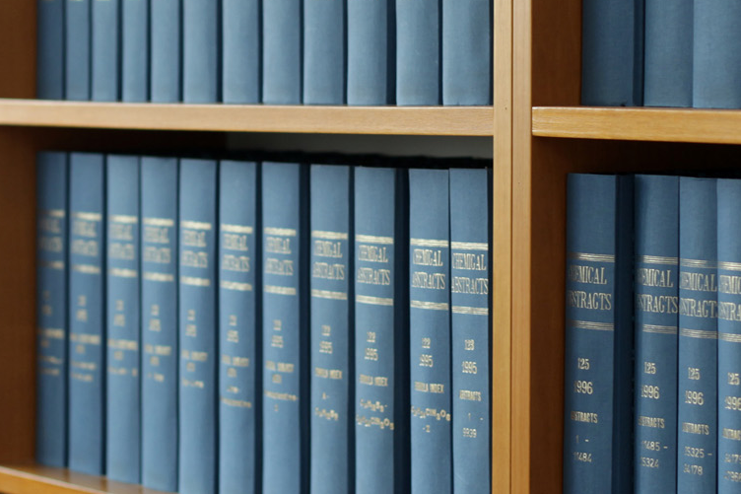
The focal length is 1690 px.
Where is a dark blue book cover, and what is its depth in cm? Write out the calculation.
Position in the image: (120, 317)
Edges: (120, 155), (120, 478)
Span in pixels = 478 - 155 = 323 px
True span ≈ 29.3 cm
Distance from the camera = focal length × true span / span in pixels = 1690 × 29.3 / 323 = 153.3 cm
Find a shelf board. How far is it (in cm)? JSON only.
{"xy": [244, 115], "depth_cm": 138.6}
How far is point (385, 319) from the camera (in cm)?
136.7
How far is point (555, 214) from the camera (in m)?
1.282
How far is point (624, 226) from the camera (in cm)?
127.0
